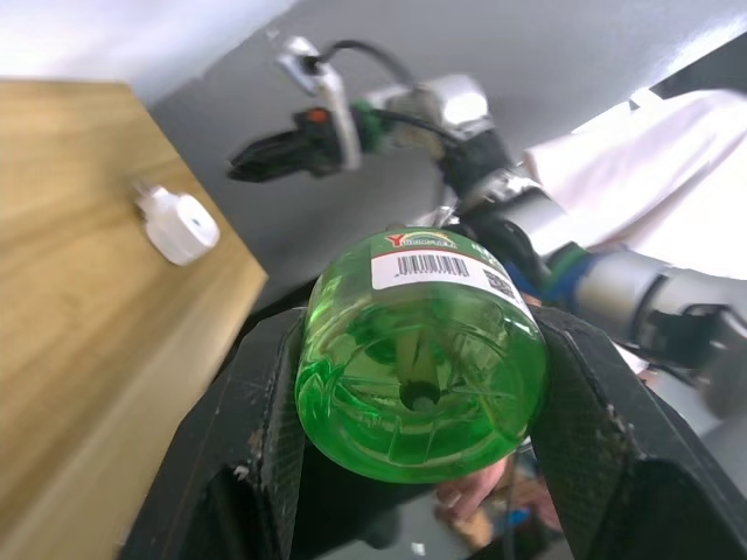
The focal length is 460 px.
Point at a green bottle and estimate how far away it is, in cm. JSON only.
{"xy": [421, 379], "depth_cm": 7.8}
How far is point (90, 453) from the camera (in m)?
0.264
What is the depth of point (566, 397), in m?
0.071
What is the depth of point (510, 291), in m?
0.080
